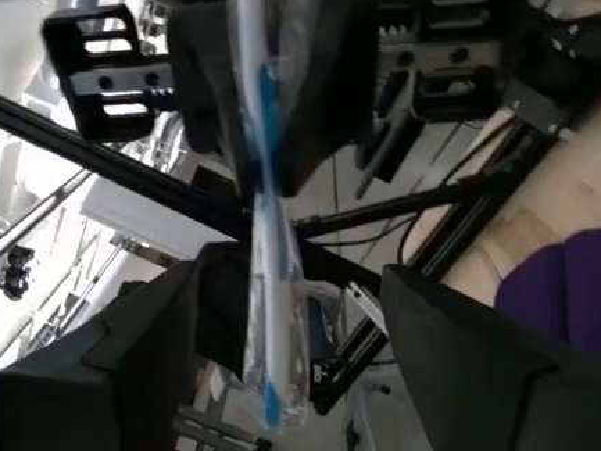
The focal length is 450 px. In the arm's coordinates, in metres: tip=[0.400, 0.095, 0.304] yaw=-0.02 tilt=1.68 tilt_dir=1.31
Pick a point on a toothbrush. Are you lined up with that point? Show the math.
Toothbrush: pixel (269, 326)
Going straight down, the gripper lands: right of the picture
Offset right in the picture: about -0.018 m
Offset up in the picture: about 0.019 m
Picture right, in the arm's axes = (cos(yaw), sin(yaw)) = (cos(-0.02), sin(-0.02)) = (1.000, -0.020)
Picture up, in the arm's axes = (-sin(yaw), cos(yaw)) = (0.020, 1.000)
Move = offset right * picture right + offset up * picture up = -0.018 * (1.000, -0.020) + 0.019 * (0.020, 1.000) = (-0.018, 0.019) m
New position = tip + move = (0.400, 0.095) + (-0.018, 0.019) = (0.382, 0.114) m
Distance to move = sqrt((-0.018)^2 + 0.019^2) = 0.026 m
Lined up (within 0.02 m)? 0.026 >= 0.02, so no
